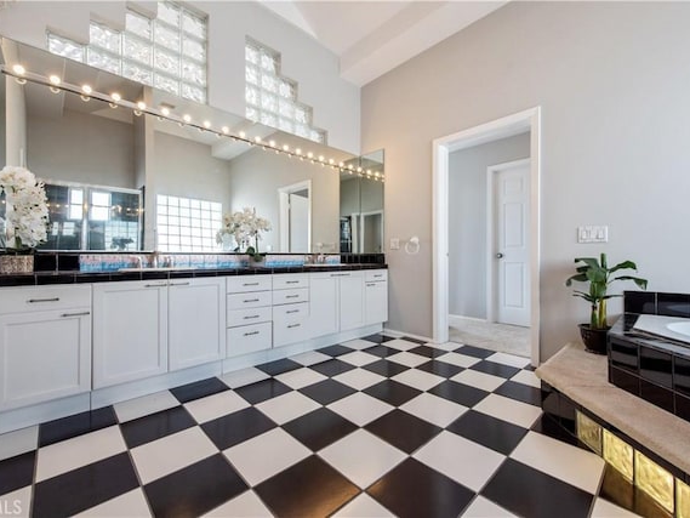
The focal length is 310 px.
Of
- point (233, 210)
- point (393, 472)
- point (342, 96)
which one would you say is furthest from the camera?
point (342, 96)

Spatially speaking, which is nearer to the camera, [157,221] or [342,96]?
[157,221]

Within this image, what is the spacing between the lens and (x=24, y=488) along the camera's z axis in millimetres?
1184

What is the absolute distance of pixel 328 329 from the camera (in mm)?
3038

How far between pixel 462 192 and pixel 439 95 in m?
1.87

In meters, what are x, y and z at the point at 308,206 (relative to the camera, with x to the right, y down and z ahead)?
(-0.42, -0.59, 3.53)

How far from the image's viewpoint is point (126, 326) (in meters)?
1.87

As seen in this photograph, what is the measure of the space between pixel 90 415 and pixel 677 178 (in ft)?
12.6

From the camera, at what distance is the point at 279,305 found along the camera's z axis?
2.66m

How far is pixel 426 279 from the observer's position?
3365 millimetres

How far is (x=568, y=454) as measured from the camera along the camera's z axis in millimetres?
1426

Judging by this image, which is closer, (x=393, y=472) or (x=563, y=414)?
(x=393, y=472)

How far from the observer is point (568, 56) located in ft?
8.03

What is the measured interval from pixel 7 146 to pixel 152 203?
0.81m

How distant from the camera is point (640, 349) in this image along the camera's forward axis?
149cm

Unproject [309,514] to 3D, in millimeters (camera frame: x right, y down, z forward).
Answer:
(-123, 889, 1081)

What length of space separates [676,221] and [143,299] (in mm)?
3424

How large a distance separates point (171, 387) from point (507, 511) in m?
2.03

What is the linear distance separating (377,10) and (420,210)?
2055 millimetres

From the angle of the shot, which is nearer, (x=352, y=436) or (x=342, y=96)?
(x=352, y=436)

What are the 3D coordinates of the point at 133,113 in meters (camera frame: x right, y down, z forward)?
(-1.63, -1.12, 2.39)

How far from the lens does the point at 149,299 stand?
76.8 inches

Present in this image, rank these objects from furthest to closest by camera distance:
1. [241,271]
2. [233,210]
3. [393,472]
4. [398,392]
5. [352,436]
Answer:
[233,210] > [241,271] > [398,392] > [352,436] > [393,472]
